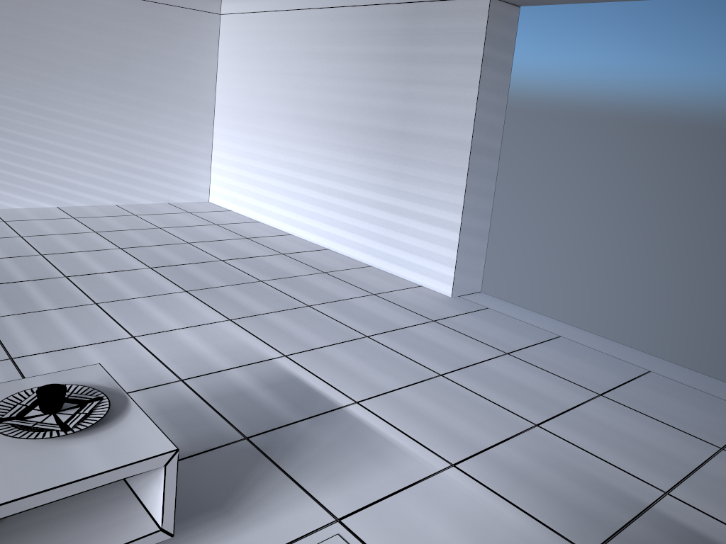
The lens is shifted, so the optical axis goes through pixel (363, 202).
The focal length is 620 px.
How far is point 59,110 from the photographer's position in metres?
6.33

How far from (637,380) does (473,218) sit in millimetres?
1665

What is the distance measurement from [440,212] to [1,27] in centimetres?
447

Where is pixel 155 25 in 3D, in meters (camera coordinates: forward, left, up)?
(6.80, 2.26, 1.93)

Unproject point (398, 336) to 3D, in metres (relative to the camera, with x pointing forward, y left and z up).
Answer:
(3.87, -0.22, -0.83)

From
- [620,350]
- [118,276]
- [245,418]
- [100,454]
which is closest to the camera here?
[100,454]

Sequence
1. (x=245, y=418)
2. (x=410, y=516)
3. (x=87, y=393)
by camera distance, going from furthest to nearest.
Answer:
(x=245, y=418), (x=410, y=516), (x=87, y=393)

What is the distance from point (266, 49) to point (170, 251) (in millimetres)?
2484

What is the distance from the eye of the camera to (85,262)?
4.72 meters

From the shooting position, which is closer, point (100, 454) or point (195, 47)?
point (100, 454)

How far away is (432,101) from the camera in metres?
4.86

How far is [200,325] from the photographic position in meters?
3.72

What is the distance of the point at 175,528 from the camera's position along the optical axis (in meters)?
2.02

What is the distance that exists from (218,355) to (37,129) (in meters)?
4.11

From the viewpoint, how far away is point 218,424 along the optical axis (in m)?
2.66

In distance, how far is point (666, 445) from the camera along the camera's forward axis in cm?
287

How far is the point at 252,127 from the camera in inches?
269

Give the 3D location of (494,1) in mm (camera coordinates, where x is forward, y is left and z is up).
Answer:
(4454, -937, 1438)

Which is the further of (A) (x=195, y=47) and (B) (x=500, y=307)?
(A) (x=195, y=47)

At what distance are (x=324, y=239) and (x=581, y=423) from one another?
3338mm

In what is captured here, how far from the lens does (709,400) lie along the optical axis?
3.41 m

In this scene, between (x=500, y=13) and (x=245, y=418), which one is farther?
(x=500, y=13)

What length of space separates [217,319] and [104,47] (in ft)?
13.0
